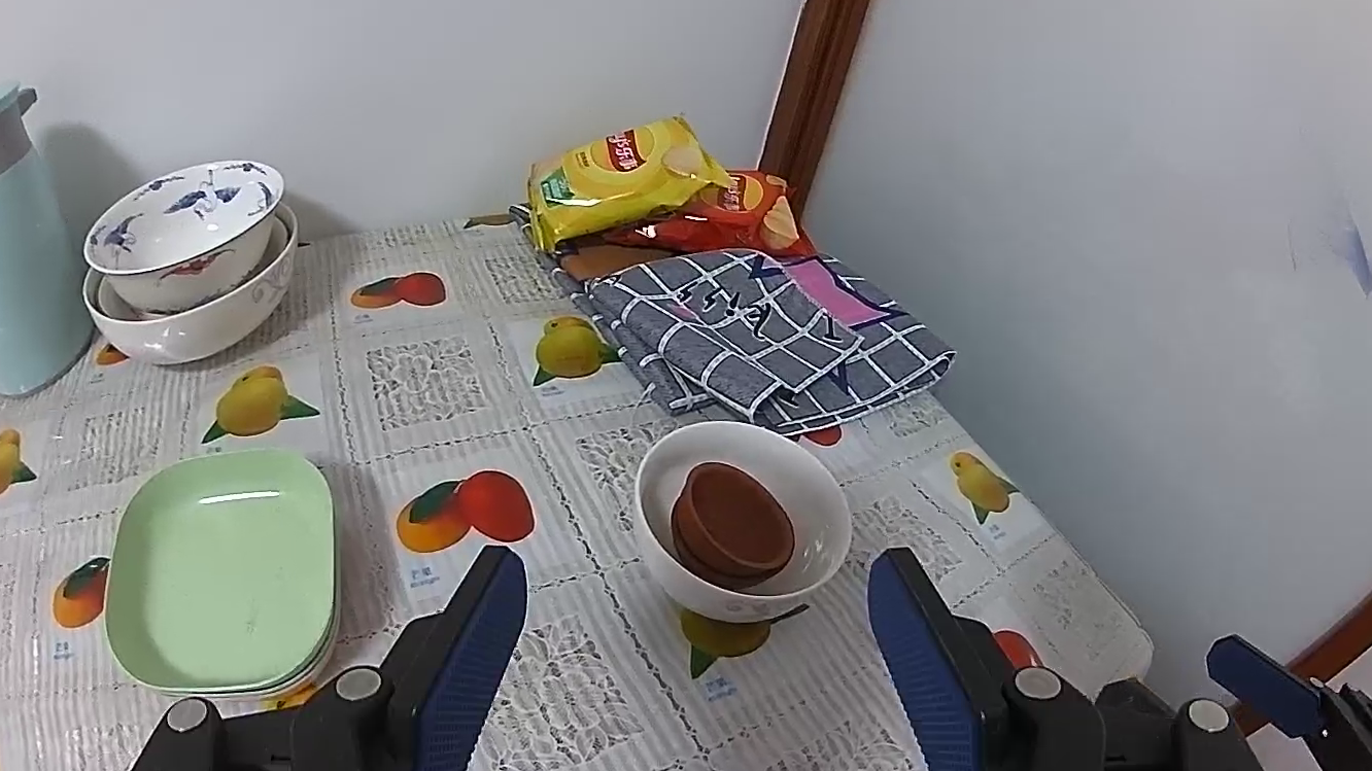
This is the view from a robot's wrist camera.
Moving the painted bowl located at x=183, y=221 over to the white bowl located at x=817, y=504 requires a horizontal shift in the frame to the right.
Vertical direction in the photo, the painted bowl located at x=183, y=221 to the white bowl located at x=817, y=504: down.
